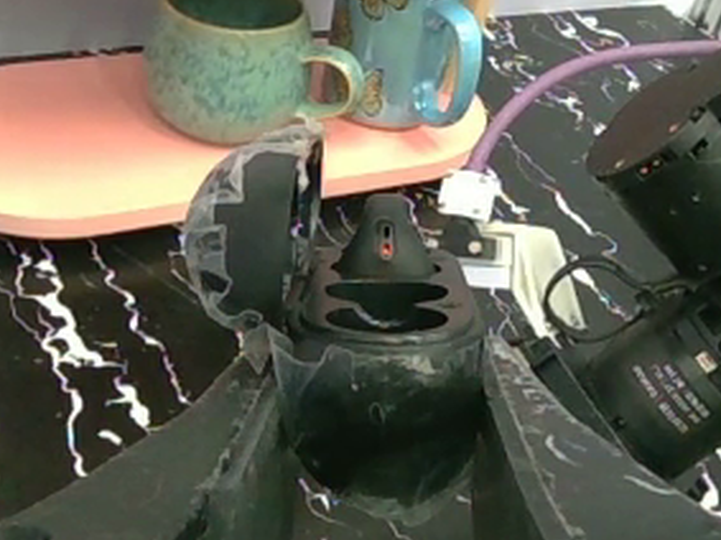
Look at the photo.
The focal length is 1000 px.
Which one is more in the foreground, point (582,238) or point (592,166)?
point (592,166)
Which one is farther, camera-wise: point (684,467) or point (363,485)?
point (684,467)
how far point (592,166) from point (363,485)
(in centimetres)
24.7
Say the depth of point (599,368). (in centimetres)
37.8
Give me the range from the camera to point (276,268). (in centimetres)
11.8
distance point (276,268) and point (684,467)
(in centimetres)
29.3
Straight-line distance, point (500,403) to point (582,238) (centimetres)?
58.1
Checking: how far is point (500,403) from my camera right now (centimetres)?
11.1
